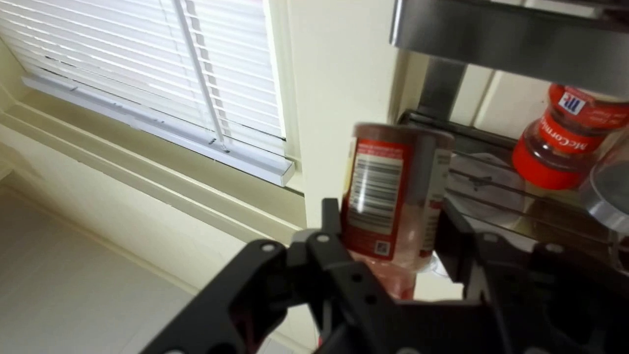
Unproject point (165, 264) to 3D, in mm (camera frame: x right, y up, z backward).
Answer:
(-504, -285, -1199)

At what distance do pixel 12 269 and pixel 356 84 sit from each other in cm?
159.6

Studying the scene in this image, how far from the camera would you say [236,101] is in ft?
1.730

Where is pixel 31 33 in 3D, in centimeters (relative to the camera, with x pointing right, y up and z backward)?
(-55.1, 28.0, -69.7)

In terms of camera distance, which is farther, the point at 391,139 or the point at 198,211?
the point at 198,211

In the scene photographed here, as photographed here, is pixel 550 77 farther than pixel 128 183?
No

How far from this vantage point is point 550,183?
229 mm

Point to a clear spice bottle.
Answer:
[376, 196]

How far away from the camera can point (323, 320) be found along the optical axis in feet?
0.363

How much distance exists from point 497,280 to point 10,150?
4.289 feet

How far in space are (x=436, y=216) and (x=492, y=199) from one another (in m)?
0.118

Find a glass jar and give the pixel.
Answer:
(612, 187)

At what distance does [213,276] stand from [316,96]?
0.841 meters

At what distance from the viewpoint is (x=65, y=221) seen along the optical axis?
1.428 metres

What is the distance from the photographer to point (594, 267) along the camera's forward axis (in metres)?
0.107

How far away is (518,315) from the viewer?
0.080 metres

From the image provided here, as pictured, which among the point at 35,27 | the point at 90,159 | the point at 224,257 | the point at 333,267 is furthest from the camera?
the point at 224,257

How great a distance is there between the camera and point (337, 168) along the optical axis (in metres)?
0.371

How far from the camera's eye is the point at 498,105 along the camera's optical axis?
0.262m

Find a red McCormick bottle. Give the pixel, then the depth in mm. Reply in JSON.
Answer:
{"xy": [565, 137], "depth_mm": 208}
